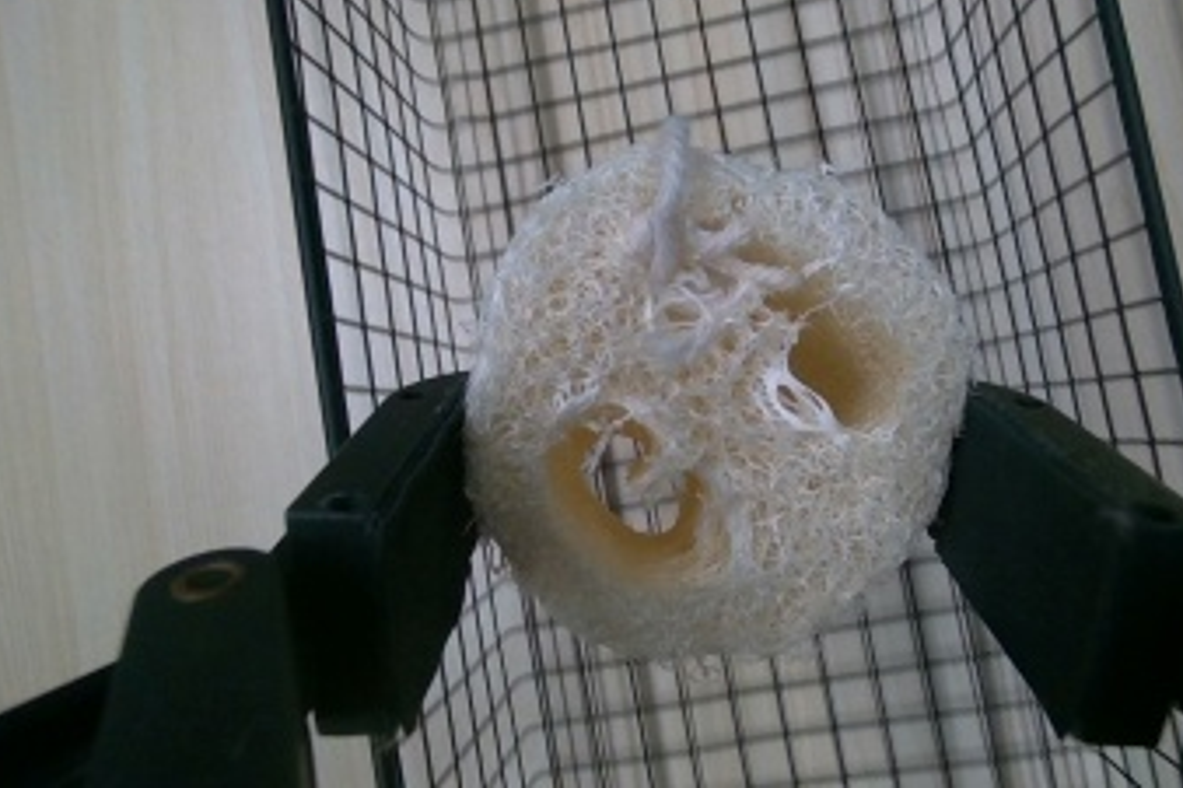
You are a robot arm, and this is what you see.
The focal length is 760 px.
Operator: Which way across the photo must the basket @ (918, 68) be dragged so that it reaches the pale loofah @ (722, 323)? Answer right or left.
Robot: left
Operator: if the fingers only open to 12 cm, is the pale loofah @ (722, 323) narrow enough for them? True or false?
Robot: true
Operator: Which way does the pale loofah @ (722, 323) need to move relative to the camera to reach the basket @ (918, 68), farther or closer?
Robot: farther
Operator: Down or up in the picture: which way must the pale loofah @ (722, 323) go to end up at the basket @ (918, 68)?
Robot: up
